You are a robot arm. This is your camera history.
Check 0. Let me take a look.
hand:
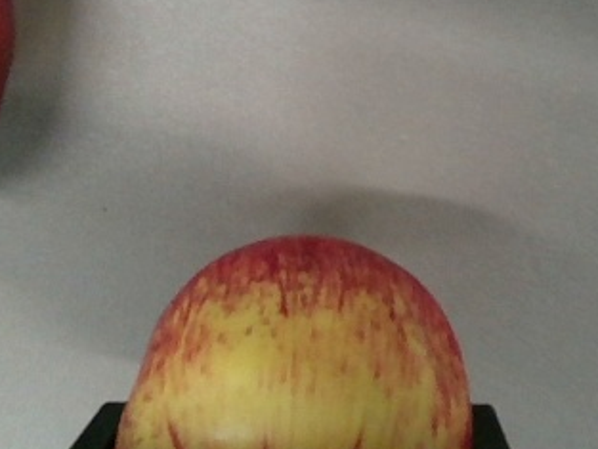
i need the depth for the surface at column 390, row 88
176 mm.
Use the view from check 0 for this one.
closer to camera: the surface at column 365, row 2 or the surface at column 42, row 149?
The surface at column 365, row 2.
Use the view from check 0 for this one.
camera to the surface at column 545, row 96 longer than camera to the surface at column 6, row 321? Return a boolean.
False
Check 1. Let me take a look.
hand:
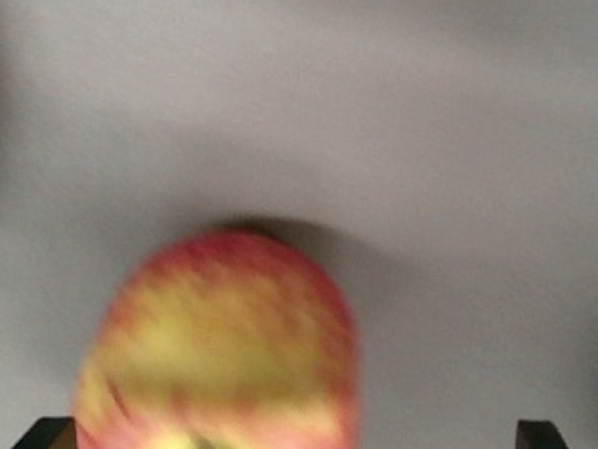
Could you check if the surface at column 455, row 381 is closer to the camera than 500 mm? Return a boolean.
True
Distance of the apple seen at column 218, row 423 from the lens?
161 mm.
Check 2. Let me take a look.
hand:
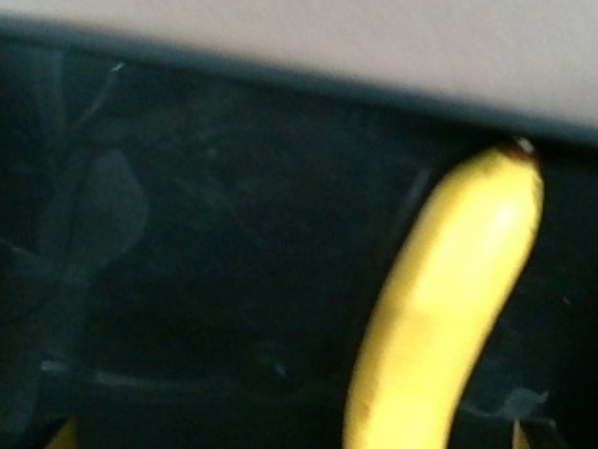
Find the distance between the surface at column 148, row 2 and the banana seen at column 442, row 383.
167 mm.
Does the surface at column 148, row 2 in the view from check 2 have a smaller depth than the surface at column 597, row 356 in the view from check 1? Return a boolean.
False
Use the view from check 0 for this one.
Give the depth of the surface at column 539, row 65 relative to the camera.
168 mm.
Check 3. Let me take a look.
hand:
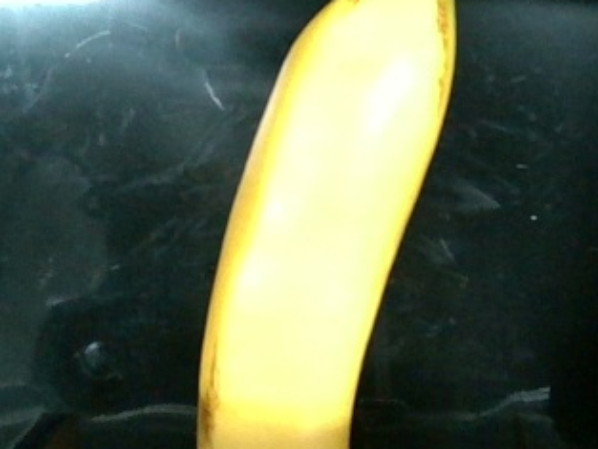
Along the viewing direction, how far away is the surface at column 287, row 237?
147 mm.
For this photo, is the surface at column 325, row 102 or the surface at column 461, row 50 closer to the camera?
The surface at column 325, row 102.
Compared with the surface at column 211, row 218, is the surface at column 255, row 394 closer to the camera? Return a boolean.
True
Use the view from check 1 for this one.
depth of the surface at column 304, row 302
176 mm.
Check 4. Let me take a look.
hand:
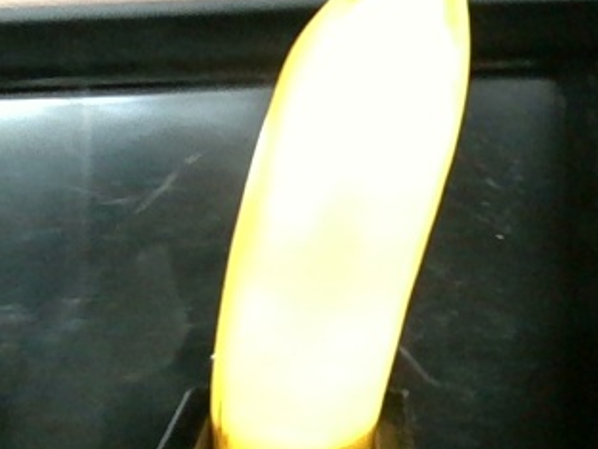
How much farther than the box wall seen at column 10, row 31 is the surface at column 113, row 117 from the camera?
93 mm.
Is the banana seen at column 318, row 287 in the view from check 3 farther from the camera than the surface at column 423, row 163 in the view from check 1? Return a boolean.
False
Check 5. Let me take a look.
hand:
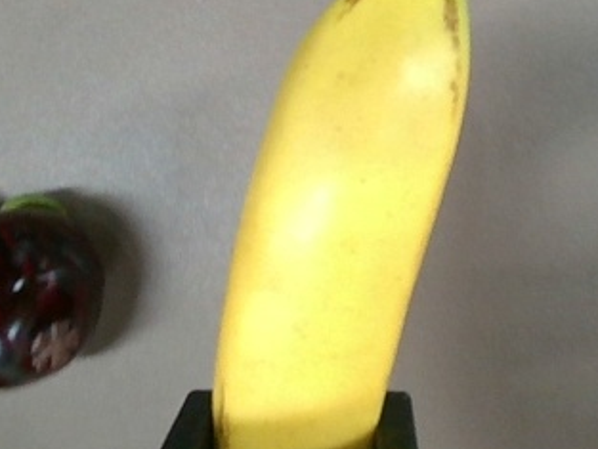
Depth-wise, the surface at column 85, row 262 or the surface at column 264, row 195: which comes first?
The surface at column 264, row 195.
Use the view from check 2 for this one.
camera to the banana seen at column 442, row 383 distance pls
251 mm.
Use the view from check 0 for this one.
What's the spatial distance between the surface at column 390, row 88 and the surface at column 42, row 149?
92 mm.
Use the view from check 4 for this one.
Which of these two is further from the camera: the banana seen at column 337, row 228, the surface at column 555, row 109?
The surface at column 555, row 109.
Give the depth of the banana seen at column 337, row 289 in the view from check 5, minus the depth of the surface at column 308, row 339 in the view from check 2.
-156 mm.
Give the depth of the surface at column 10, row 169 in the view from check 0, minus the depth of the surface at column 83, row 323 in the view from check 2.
-93 mm.
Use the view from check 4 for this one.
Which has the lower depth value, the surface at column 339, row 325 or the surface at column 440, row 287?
The surface at column 339, row 325.
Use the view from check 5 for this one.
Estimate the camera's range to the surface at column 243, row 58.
266 mm.
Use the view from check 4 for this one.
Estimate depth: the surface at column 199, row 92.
276 mm.
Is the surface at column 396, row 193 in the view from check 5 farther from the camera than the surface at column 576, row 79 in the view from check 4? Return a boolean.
False
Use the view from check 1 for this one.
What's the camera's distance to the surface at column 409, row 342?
225 mm.
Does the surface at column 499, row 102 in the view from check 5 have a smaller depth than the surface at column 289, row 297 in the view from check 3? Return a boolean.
False
